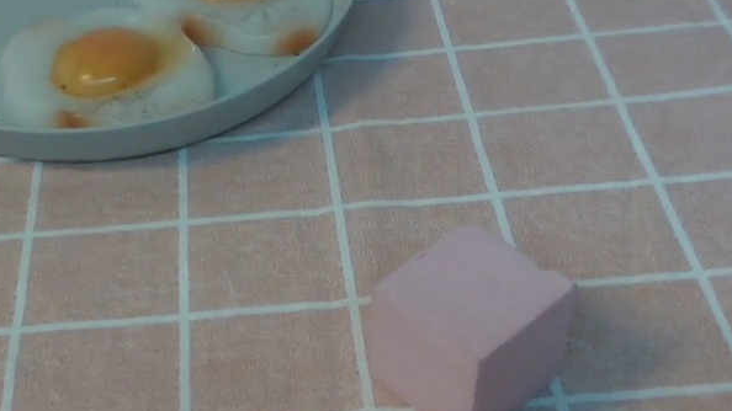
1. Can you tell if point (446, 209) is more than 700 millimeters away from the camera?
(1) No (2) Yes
(1)
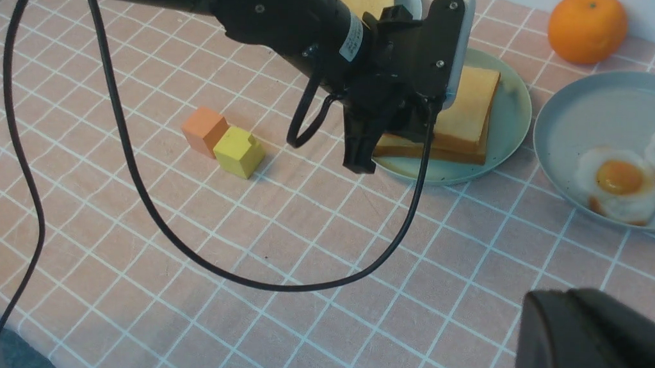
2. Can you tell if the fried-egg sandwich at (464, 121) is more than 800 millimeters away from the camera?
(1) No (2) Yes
(1)
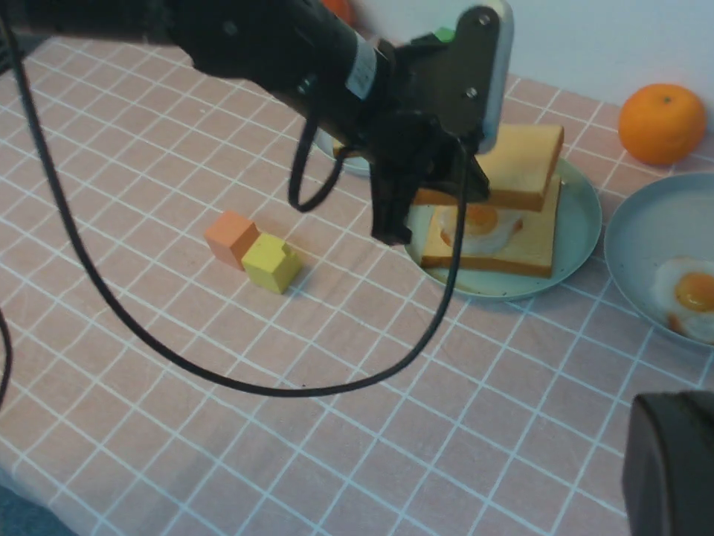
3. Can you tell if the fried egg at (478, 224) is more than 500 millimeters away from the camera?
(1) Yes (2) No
(1)
